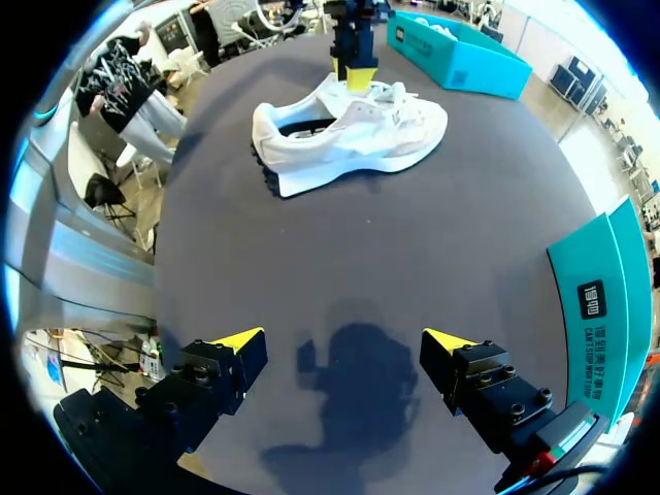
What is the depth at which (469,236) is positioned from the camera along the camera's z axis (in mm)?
256

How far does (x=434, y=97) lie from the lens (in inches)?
13.70

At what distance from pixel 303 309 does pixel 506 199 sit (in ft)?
1.129

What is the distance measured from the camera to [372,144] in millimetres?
238

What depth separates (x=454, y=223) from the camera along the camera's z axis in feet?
0.861

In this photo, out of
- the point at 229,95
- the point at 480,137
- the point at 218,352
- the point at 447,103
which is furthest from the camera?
the point at 229,95

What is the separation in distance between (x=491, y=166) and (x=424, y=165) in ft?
0.439

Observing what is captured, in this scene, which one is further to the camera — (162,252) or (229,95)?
(229,95)

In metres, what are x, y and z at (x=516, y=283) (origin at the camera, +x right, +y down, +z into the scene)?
(0.240, 0.041, 0.232)

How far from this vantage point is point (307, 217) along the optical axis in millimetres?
275

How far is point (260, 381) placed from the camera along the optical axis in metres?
0.217

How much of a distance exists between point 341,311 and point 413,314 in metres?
0.081

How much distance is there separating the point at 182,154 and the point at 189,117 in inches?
7.12

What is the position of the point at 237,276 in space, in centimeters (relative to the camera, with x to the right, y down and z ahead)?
(-13.9, 3.0, 25.7)

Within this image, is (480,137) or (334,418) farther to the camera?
(480,137)

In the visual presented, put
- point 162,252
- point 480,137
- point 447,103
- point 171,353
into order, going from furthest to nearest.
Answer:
point 447,103
point 480,137
point 162,252
point 171,353

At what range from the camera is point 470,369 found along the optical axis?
0.064 meters

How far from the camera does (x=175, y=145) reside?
1.179ft

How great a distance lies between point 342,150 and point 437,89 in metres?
0.362

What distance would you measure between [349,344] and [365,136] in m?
0.236

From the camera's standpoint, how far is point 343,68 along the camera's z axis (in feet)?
0.605

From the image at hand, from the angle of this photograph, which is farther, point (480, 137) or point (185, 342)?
point (480, 137)

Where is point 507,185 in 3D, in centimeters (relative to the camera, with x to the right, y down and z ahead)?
(27.6, -11.6, 27.7)
